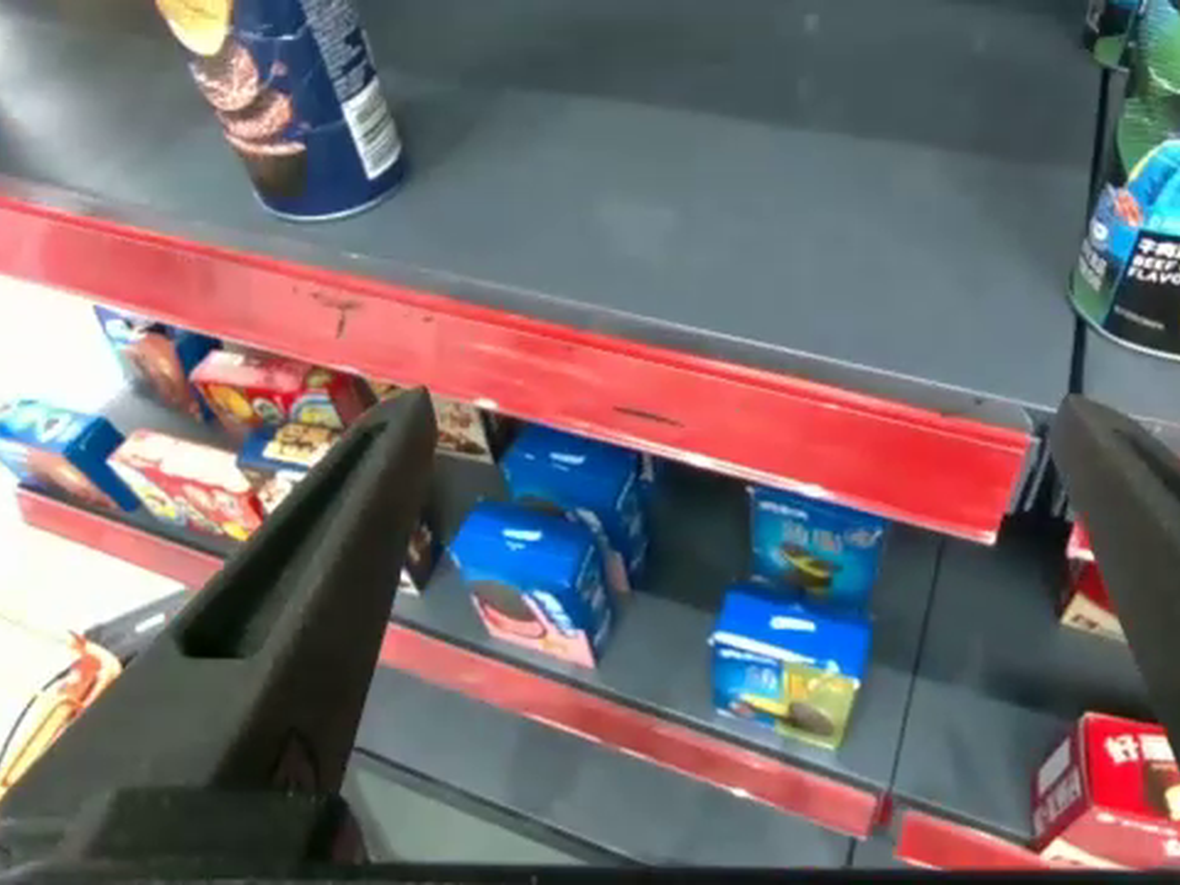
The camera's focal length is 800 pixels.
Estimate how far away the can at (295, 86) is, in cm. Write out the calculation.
True size ≈ 6.2 cm
Opposite edges: (221, 124), (369, 50)
Size in pixels = √((369 - 221)² + (124 - 50)²) = 165 px
Distance = focal length · true size / size in pixels = 800 · 6.2 / 165 = 30.1 cm
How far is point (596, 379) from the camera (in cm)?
29.5
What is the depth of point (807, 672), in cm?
49.1
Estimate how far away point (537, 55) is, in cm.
41.5
